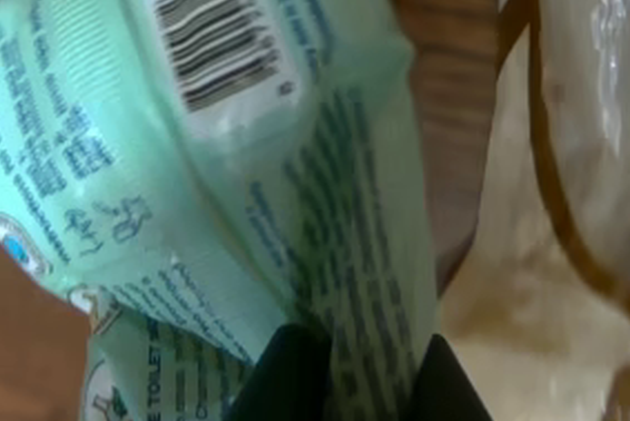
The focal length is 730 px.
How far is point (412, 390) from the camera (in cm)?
7.7
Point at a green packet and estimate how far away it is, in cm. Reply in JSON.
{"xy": [152, 99], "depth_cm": 9.6}
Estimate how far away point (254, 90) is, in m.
0.093
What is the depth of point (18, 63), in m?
0.102
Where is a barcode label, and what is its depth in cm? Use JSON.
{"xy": [221, 36], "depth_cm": 9.4}
